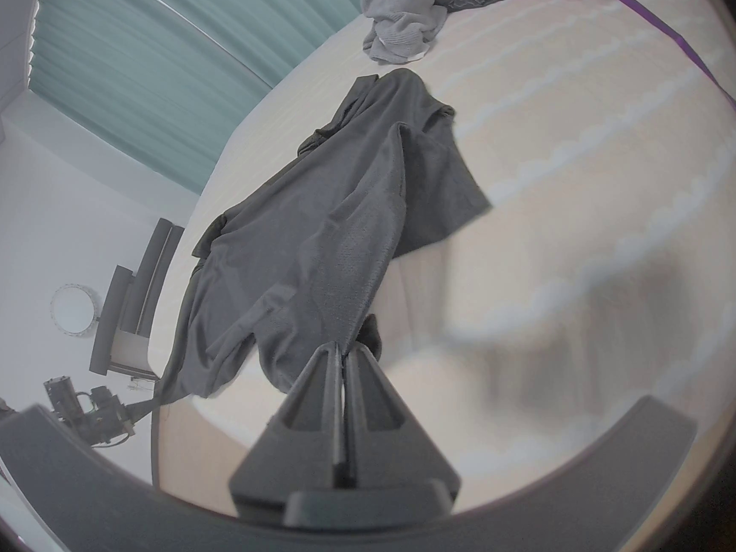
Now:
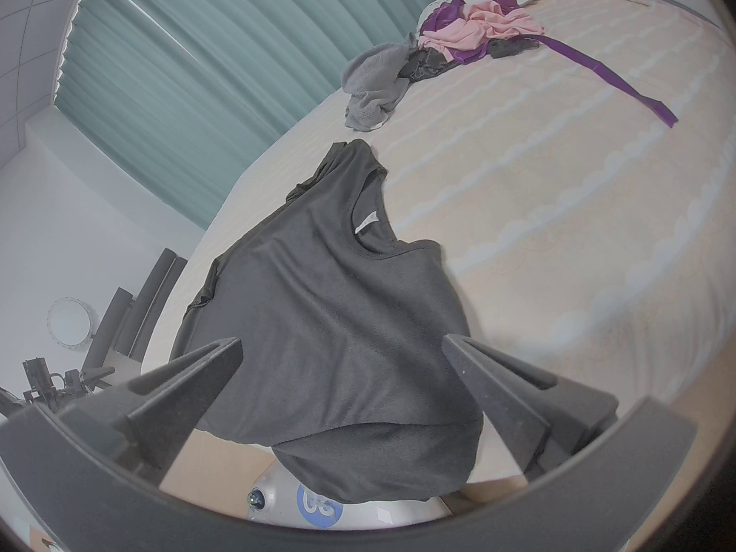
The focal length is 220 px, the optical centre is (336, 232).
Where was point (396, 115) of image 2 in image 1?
[441, 45]
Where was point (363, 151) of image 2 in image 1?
[412, 84]
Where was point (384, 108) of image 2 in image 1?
[424, 35]
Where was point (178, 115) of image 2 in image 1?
[160, 74]
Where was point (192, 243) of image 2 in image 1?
[187, 209]
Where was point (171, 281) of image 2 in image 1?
[170, 250]
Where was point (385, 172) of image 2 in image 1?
[452, 113]
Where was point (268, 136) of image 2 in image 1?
[261, 89]
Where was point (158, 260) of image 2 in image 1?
[153, 231]
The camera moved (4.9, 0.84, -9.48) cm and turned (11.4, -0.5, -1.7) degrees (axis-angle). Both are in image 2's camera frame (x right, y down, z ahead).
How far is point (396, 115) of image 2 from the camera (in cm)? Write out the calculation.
Match in image 1: (441, 45)
Lens distortion: too large to triangulate
Depth by eye ≈ 38.3 cm
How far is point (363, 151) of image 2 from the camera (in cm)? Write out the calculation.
Match in image 1: (412, 84)
Lens distortion: too large to triangulate
Depth by eye ≈ 33.6 cm
